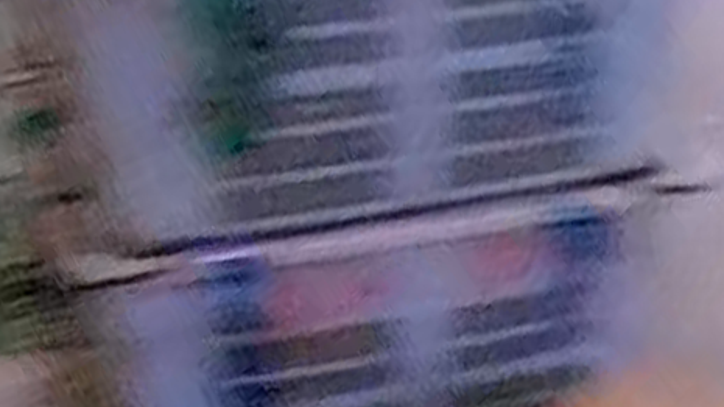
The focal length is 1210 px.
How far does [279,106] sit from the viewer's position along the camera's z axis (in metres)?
1.092

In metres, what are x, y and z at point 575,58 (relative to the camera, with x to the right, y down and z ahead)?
(0.217, -0.147, 1.223)

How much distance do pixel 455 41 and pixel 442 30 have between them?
0.020m

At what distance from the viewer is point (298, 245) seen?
3.843ft

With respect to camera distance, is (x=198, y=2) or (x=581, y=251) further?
(x=581, y=251)

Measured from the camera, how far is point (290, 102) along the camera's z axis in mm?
1092

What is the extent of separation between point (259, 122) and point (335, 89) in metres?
0.081

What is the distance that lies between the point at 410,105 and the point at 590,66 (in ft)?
0.665

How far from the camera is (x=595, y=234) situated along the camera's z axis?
4.173ft

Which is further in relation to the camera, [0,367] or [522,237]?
[0,367]

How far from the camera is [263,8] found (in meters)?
1.033

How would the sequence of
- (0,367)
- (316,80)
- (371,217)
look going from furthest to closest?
(0,367) → (371,217) → (316,80)

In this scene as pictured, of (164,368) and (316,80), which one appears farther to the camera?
(164,368)

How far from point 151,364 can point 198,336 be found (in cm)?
7.5

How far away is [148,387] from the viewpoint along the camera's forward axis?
127.2 cm

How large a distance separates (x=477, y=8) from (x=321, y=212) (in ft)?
0.815

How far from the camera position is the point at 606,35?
123.6 centimetres

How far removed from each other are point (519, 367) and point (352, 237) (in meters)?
0.248

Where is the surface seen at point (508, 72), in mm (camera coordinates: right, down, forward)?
(147, -131, 1207)

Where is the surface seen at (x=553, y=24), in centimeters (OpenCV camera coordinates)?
(19.2, -17.9, 120.5)

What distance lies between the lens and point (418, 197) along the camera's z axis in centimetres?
122.3

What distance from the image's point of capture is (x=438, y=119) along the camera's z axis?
1.197 meters

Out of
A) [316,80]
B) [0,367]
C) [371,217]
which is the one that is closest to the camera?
[316,80]
